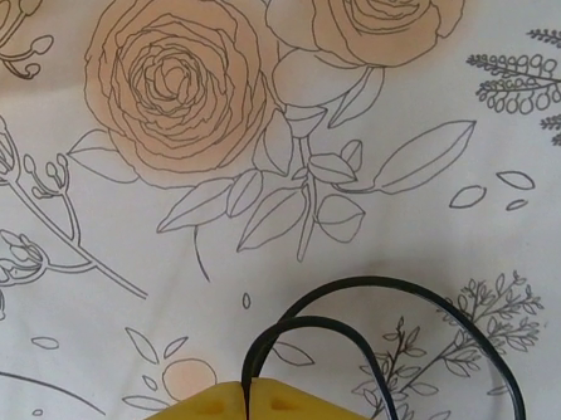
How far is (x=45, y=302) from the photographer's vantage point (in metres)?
0.11

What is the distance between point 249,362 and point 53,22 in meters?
0.08

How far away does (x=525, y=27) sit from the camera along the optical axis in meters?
0.09

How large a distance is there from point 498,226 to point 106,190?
0.08m

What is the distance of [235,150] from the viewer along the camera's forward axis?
9.7cm

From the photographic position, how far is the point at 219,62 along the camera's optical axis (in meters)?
0.09

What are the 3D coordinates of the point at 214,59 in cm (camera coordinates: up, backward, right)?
(2.9, -9.3, -1.3)

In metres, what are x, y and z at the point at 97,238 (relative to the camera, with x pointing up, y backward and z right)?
(-0.006, -0.104, -0.040)

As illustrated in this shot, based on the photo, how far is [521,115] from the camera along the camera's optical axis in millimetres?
90

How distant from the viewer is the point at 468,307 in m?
0.10

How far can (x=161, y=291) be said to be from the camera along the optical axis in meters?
0.10

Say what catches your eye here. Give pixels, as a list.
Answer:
- dark wire [388, 282]

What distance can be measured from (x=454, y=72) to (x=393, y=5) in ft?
0.05

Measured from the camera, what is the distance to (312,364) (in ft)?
0.34

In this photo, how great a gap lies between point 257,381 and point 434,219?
0.04 m
